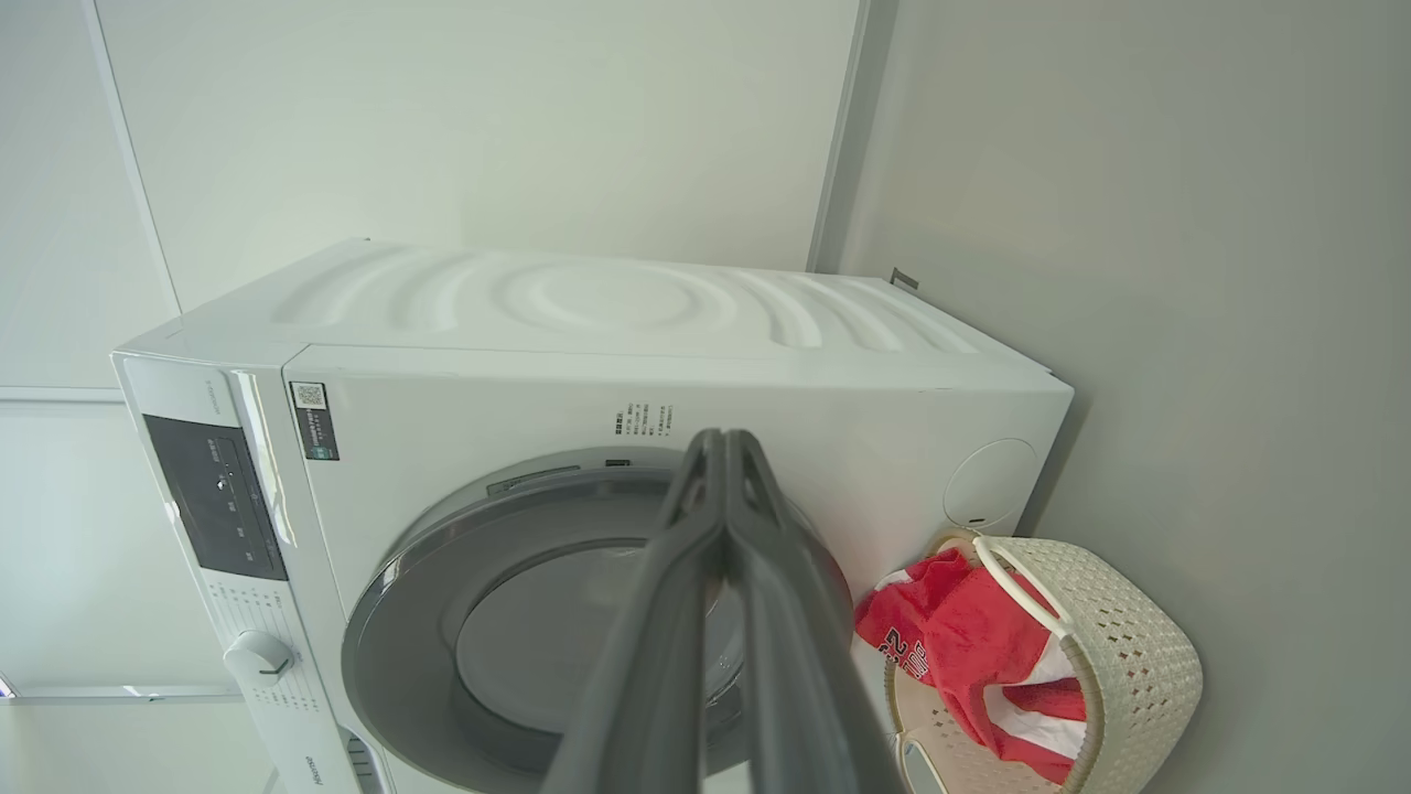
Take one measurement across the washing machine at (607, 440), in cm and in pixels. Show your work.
True size ≈ 80.3 cm
Opposite edges: (212, 619), (919, 299)
Size in the image = √((919 - 212)² + (619 - 299)²) = 776 px
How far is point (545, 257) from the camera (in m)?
0.699
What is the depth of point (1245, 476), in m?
0.374
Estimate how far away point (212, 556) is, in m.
0.406
